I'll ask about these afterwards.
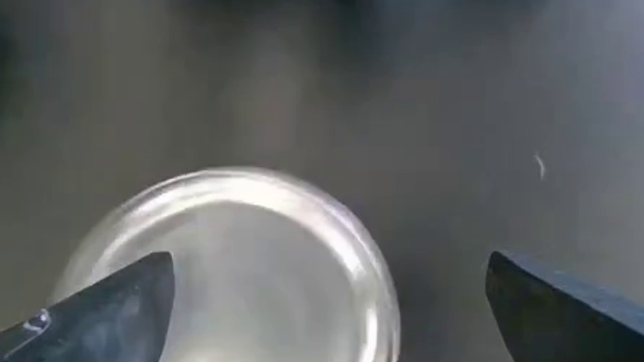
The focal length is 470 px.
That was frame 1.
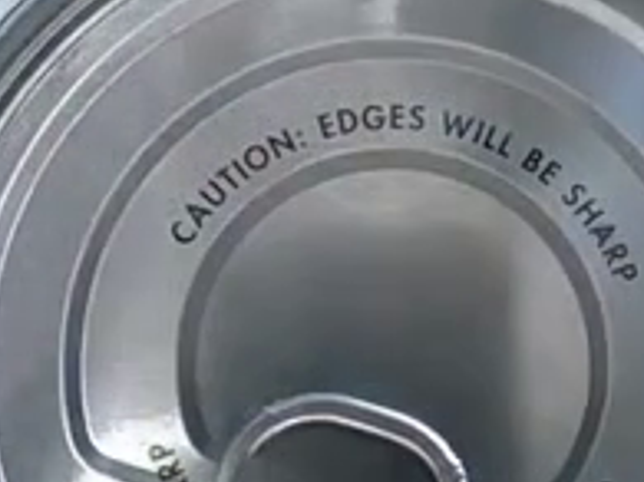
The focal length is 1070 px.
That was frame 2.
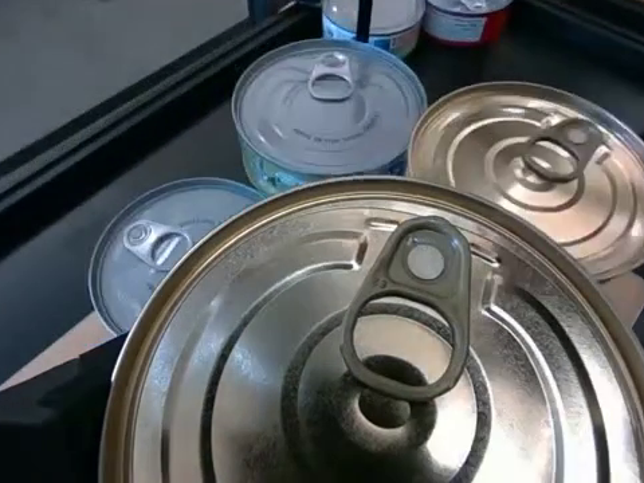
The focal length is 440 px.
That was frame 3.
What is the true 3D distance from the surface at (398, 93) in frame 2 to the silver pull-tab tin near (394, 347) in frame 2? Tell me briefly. Around 2.1 cm, point to point.
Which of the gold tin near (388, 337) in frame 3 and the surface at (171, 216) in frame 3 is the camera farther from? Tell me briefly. The surface at (171, 216) in frame 3 is further.
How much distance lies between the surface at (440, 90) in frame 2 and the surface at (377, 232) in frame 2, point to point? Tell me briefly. 1.3 cm or so.
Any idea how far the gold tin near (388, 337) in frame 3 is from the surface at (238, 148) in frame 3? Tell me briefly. Roughly 26.6 cm in a straight line.
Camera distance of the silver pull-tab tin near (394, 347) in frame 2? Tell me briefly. Somewhere near 8.9 cm.
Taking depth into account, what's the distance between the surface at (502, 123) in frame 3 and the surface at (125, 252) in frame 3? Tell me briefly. Around 17.6 cm.
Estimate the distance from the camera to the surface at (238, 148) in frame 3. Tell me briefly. About 32.1 cm from the camera.
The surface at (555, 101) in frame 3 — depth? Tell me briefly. 19.4 cm.
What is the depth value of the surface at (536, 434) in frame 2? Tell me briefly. Approximately 8.7 cm.
